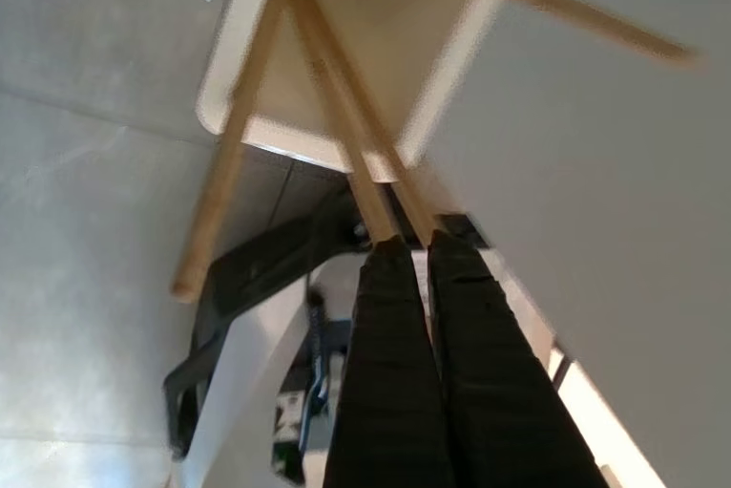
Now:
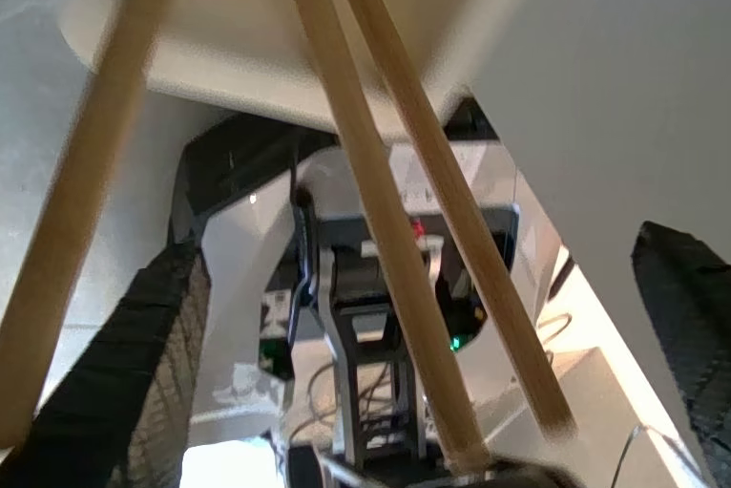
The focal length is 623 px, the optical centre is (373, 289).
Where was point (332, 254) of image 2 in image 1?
[341, 356]
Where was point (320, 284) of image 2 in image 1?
[330, 387]
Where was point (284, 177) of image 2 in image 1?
[300, 281]
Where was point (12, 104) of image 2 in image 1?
[65, 229]
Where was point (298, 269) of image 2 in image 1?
[310, 371]
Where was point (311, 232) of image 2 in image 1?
[323, 332]
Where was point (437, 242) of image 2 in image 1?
hidden
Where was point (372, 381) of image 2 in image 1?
hidden
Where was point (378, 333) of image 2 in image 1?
hidden
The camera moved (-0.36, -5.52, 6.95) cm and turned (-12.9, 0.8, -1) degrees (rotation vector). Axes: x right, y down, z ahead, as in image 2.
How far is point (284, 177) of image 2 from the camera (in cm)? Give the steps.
Same point in image 1: (300, 281)
Lens distortion: small
With the camera's turn undone = (300, 281) rotated by (12.9, -0.8, 1) degrees = (290, 136)
Shift in y = 136 - 177 = -41 px
Pixels from centre = 136 - 289 = -153 px
Depth = (focal length * move down - pixels from centre * move ahead) / shift = (623 * (-5.52) - (-153) * 6.95) / (-41) = (-3438.96 - (-1063.35)) / (-41) = -2375.61 / (-41) = 57.9 cm
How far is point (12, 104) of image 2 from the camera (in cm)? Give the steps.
Same point in image 1: (65, 229)
Lens distortion: small
With the camera's turn undone = (65, 229) rotated by (12.9, -0.8, 1) degrees = (41, 75)
Shift in x = 41 - 12 = 29 px
Pixels from centre = 41 - 373 = -332 px
Depth = (focal length * move right - pixels from centre * move ahead) / shift = (623 * (-0.36) - (-332) * 6.95) / 29 = (-224.28 - (-2307.4)) / 29 = 2083.12 / 29 = 71.8 cm
